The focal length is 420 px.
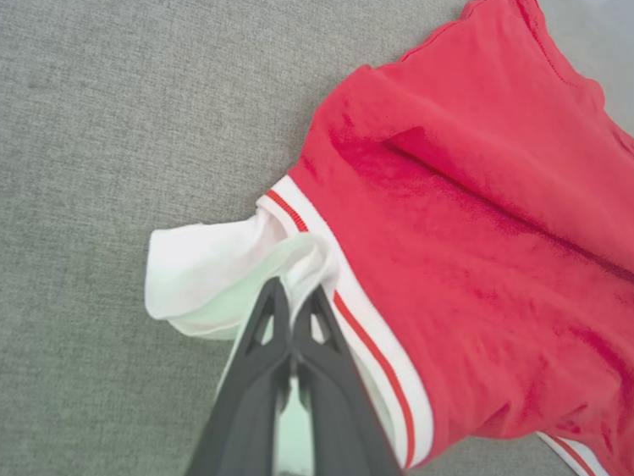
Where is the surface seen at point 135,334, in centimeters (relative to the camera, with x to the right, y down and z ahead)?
(-6.4, 3.4, 14.6)

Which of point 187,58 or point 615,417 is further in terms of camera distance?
point 615,417

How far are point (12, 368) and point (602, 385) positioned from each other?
257mm

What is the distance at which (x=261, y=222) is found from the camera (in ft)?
0.50

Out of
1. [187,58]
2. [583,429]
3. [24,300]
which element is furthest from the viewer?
[583,429]

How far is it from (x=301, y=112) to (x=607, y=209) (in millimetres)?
180

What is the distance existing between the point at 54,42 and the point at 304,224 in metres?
0.12

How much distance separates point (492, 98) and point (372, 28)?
75 mm

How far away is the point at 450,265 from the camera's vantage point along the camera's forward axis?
186mm

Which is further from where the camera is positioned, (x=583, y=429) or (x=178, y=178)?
(x=583, y=429)

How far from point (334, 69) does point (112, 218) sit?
4.97 inches

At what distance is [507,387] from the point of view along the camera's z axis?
0.17 meters

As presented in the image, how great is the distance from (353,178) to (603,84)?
0.911ft

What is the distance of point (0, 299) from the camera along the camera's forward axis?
0.410 feet

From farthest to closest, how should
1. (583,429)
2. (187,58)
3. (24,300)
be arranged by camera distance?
(583,429)
(187,58)
(24,300)

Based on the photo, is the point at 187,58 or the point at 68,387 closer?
the point at 68,387

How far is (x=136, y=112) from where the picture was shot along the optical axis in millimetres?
157

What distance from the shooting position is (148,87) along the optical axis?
161 mm

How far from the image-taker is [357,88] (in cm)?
17.6

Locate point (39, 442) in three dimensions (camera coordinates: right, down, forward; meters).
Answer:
(-0.087, 0.065, 0.128)

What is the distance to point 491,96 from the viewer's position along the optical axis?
221mm

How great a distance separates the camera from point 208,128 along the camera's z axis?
16.9cm

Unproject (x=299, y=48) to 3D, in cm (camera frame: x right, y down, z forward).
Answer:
(-0.9, -9.2, 19.8)
